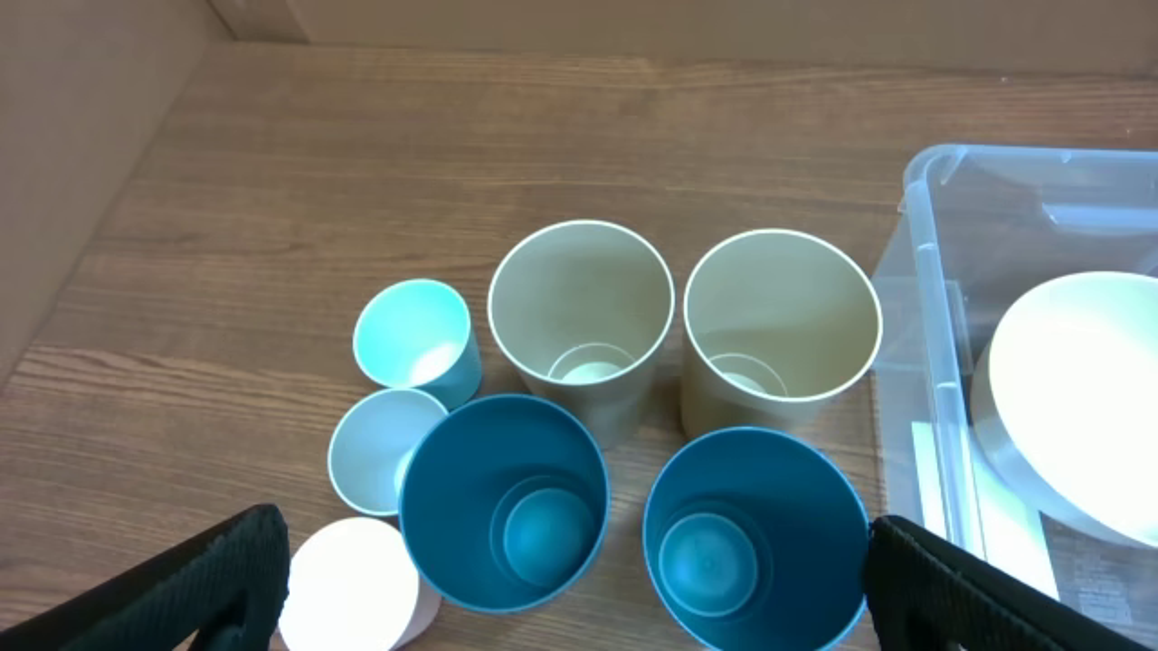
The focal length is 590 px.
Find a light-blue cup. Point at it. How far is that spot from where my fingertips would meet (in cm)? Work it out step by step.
Where the fingertips would meet: pixel (576, 535), depth ≈ 9.5 cm
Light-blue cup: pixel (417, 346), depth ≈ 42.5 cm
Forward = object depth − fingertip depth = 42.5 − 9.5 = 33.0 cm
Right of the fingertips ≈ -11.8 cm
Down from the fingertips ≈ -2.0 cm
Distance = √(forward² + right² + down²) = √(33.0² + (-11.8)² + (-2.0)²) = 35.1 cm
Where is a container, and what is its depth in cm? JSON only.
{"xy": [1023, 216], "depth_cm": 37.4}
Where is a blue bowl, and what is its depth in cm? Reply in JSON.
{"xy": [503, 512], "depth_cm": 37.3}
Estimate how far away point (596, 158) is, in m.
0.54
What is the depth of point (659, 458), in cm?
41.4
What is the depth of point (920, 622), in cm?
8.1
